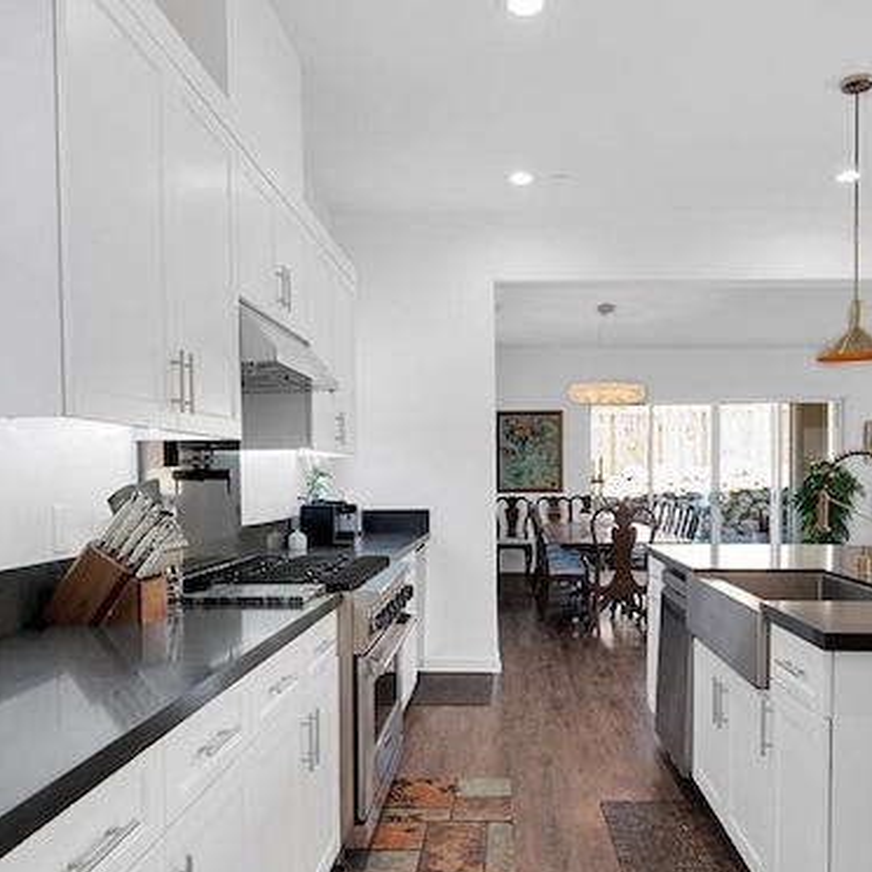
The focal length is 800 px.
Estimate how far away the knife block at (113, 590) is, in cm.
182.5
